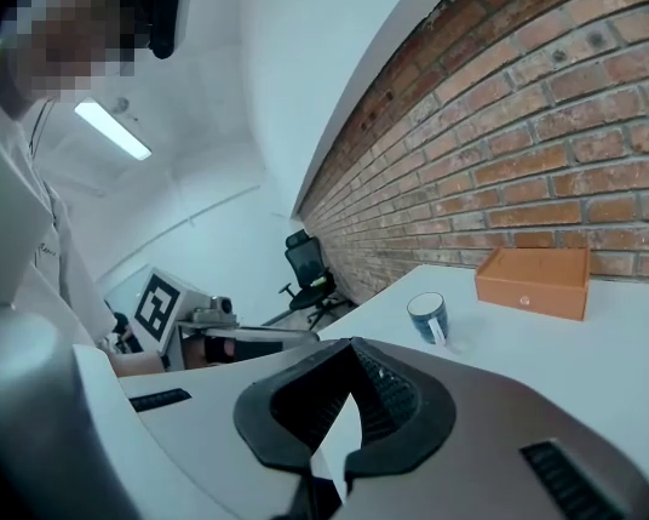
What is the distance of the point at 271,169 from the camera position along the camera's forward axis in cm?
228.3

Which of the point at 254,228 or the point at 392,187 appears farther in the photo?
the point at 254,228

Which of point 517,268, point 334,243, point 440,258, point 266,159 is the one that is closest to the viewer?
point 517,268

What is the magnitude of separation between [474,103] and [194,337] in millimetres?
620

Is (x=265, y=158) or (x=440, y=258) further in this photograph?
(x=265, y=158)

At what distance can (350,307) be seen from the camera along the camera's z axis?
2.188 meters

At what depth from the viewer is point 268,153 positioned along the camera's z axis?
6.614 ft

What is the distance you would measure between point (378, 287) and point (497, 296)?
0.973m

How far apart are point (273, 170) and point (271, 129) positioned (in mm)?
875

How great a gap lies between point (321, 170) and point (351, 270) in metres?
0.893

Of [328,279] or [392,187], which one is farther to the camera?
[328,279]

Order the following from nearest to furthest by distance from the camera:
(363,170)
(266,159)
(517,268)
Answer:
(517,268)
(363,170)
(266,159)

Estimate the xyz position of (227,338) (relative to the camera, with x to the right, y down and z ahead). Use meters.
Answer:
(-0.089, 0.071, 0.153)

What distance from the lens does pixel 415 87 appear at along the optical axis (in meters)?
0.340

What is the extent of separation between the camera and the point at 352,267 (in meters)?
1.550

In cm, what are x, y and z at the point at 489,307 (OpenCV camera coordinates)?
(36.5, 11.4, 30.8)

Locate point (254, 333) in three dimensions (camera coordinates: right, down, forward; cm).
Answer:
(-6.5, 6.8, 16.2)

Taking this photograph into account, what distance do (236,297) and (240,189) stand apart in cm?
163.8

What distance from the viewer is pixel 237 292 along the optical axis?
8.865 feet

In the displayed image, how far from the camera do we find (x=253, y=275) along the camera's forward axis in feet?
9.007

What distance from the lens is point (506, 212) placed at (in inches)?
11.81

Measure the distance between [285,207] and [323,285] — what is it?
124.3 centimetres

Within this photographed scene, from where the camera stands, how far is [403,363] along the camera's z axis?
0.074 metres
